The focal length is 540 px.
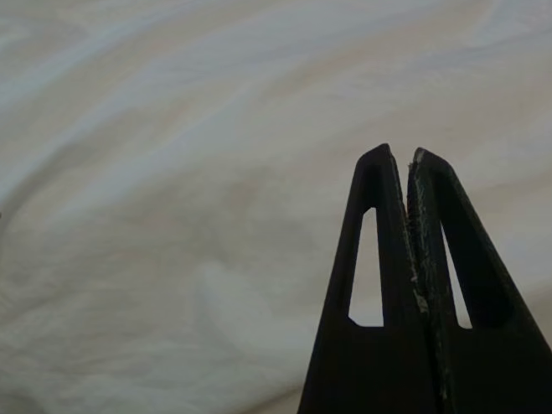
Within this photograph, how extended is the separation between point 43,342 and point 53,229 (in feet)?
0.20

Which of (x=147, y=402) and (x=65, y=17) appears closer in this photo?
(x=147, y=402)

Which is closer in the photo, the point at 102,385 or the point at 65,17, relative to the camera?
the point at 102,385

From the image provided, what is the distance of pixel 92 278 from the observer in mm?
304

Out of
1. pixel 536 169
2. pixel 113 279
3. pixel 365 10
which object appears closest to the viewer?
pixel 536 169

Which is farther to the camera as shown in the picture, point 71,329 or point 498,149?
point 71,329

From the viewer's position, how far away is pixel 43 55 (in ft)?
1.21

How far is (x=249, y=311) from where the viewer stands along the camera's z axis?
27.0 centimetres

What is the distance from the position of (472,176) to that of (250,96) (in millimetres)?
134

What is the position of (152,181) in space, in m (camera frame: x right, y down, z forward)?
(-0.063, -0.014, 0.301)

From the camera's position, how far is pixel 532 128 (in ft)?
0.93

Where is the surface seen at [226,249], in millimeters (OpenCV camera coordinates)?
(-24, 21, 284)

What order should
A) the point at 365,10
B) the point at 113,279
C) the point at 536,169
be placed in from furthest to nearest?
the point at 365,10, the point at 113,279, the point at 536,169

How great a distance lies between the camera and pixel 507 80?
0.30m

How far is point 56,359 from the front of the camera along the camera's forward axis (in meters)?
0.32

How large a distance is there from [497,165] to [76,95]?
0.813 feet

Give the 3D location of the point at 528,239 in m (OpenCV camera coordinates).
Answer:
(0.126, 0.017, 0.255)

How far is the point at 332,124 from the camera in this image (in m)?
0.30

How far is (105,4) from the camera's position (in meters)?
0.41

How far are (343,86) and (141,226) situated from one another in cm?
13.6

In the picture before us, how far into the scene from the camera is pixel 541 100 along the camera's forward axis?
294mm

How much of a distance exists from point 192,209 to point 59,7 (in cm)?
20.7

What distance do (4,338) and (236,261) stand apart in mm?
142
